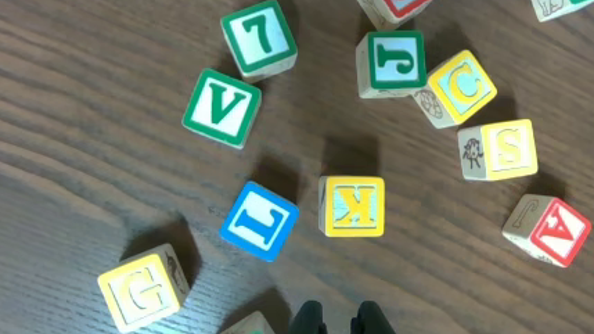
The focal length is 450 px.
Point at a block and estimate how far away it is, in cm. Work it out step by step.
Location: (143, 287)
Endpoints: (131, 257), (158, 319)
Size in the image = √((158 − 131)² + (319 − 257)²) = 68 px
Real size ≈ 3.2 cm
Depth = focal length × real size ÷ size in the image = 450 × 3.2 ÷ 68 = 21.2 cm
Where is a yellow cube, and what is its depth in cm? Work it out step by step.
Location: (352, 194)
Endpoints: (319, 206), (384, 206)
Size in the image = 384 − 319 = 65 px
Real size ≈ 3.3 cm
Depth = focal length × real size ÷ size in the image = 450 × 3.3 ÷ 65 = 22.8 cm
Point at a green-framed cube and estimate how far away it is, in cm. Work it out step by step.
Location: (226, 99)
Endpoints: (191, 96), (253, 120)
Size in the image = √((253 − 191)² + (120 − 96)²) = 66 px
Real size ≈ 3.1 cm
Depth = focal length × real size ÷ size in the image = 450 × 3.1 ÷ 66 = 21.1 cm
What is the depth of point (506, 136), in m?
0.240
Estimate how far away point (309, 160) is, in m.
0.254
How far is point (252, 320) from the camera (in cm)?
23.8
